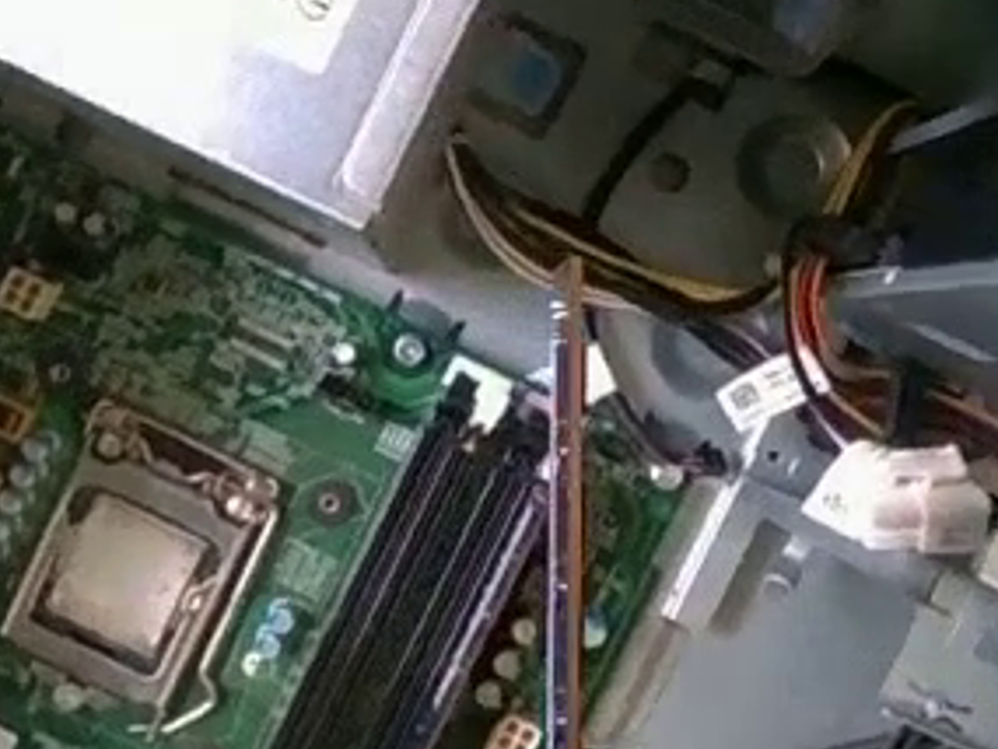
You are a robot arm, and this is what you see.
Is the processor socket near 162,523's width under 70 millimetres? yep
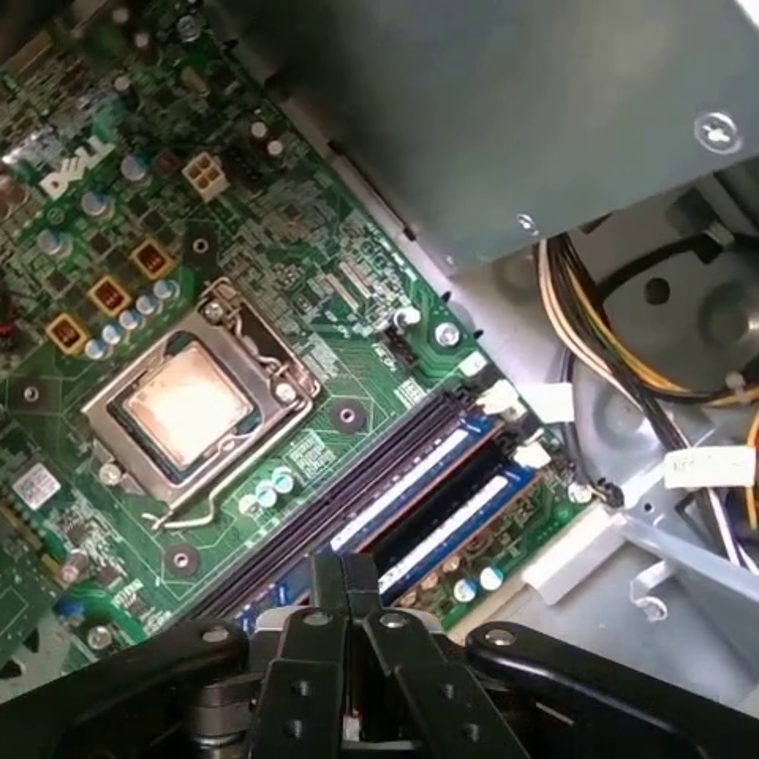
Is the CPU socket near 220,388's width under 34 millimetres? nope
